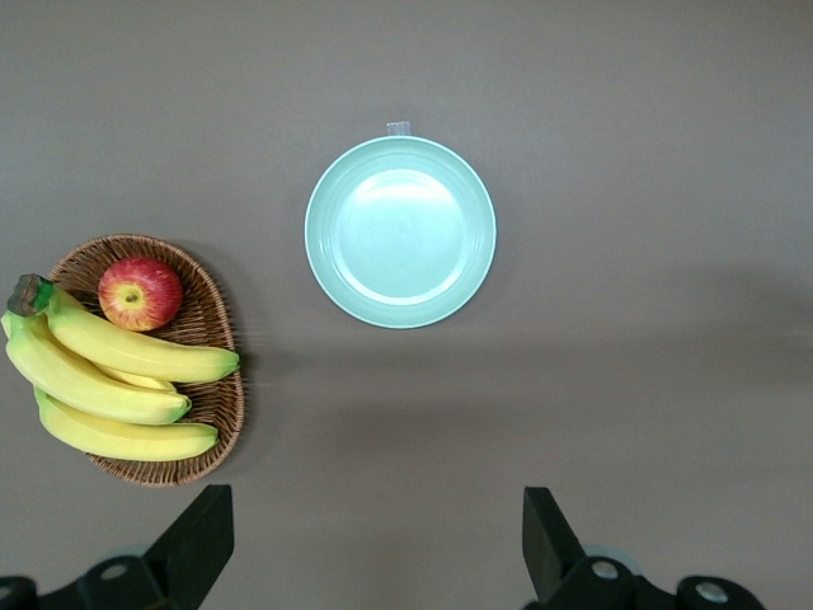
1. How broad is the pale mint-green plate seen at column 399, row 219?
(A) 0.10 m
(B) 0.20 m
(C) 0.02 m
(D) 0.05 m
B
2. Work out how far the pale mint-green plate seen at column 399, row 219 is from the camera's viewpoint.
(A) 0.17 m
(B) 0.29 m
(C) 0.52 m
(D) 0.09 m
C
